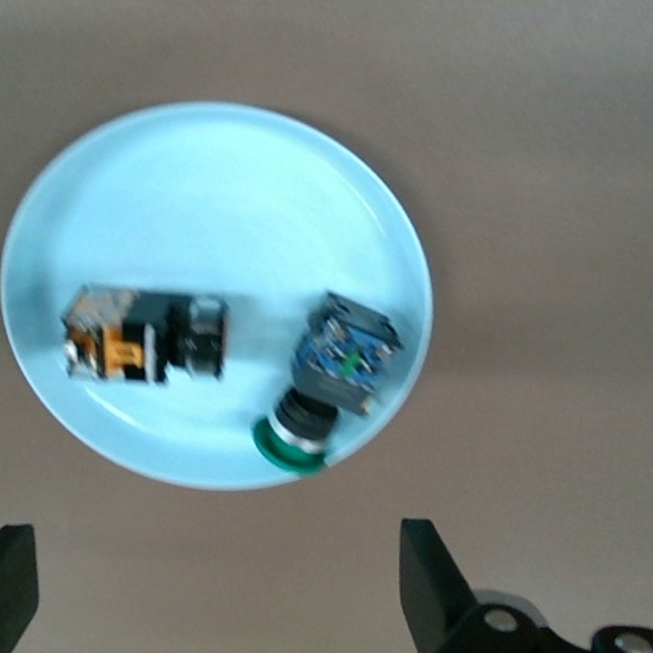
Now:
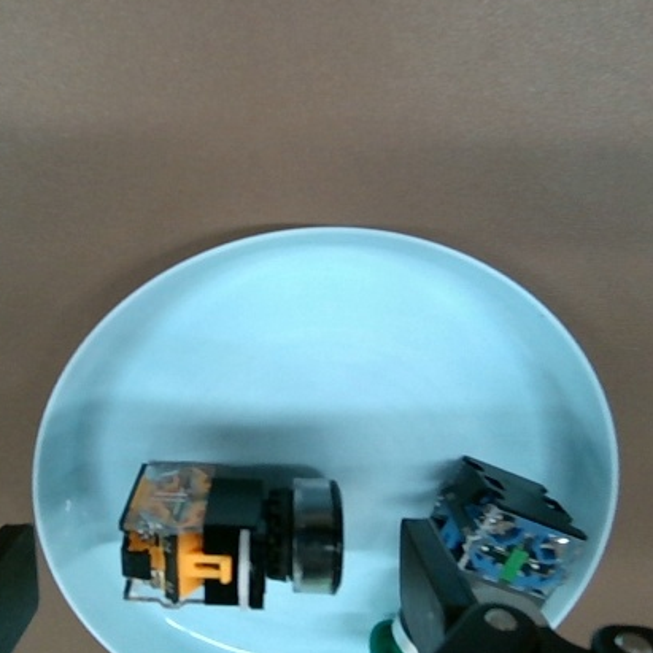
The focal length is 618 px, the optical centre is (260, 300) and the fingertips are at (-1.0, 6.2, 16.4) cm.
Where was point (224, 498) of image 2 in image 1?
[139, 304]
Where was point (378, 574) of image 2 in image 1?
[262, 379]
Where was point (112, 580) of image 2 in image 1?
[59, 366]
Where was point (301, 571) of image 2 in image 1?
[192, 362]
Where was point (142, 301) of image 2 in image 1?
[81, 156]
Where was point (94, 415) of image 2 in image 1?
[45, 248]
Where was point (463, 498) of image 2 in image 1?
[319, 318]
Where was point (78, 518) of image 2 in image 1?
[36, 325]
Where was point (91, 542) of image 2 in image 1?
[45, 342]
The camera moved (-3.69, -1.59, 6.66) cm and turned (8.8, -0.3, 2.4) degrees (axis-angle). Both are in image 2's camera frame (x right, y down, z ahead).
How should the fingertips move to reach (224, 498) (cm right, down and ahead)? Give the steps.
Match in image 1: (139, 304)
Lens distortion: small
Without the rotation = (139, 304) rotated by (-8.8, 0.3, -2.4) degrees = (143, 405)
Shift in y = 405 - 498 = -93 px
Pixels from centre = 405 - 300 = 105 px
Depth = (focal length * move down - pixels from centre * move ahead) / shift = (618 * (-1.59) - 105 * 6.66) / (-93) = (-982.62 - 699.3) / (-93) = -1681.92 / (-93) = 18.1 cm
Right of the camera = (x - centre x) * depth / focal length = (224 - 260) * 18.1 / 618 = -1.1 cm
Down from the camera = (y - centre y) * depth / focal length = (498 - 300) * 18.1 / 618 = 5.8 cm
Offset = (right, down, depth) - fingertips = (-1.1, 5.8, 18.1) - (-1.0, 6.2, 16.4) = (-0.1, -0.4, 1.7) cm
Between the fingers? no
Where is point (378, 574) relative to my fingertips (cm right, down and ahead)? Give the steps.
Match in image 1: (262, 379)
Lens distortion: small
Without the rotation = (262, 379) rotated by (-8.8, 0.3, -2.4) degrees = (271, 478)
Shift in x = 271 - 378 = -107 px
Pixels from centre = 271 - 260 = 11 px
Depth = (focal length * move right - pixels from centre * move ahead) / shift = (618 * (-3.69) - 11 * 6.66) / (-107) = (-2280.42 - 73.26) / (-107) = -2353.68 / (-107) = 22.0 cm
Right of the camera = (x - centre x) * depth / focal length = (378 - 260) * 22.0 / 618 = 4.2 cm
Down from the camera = (y - centre y) * depth / focal length = (574 - 300) * 22.0 / 618 = 9.8 cm
Offset = (right, down, depth) - fingertips = (4.2, 9.8, 22.0) - (-1.0, 6.2, 16.4) = (5.2, 3.6, 5.6) cm
Between the fingers? no
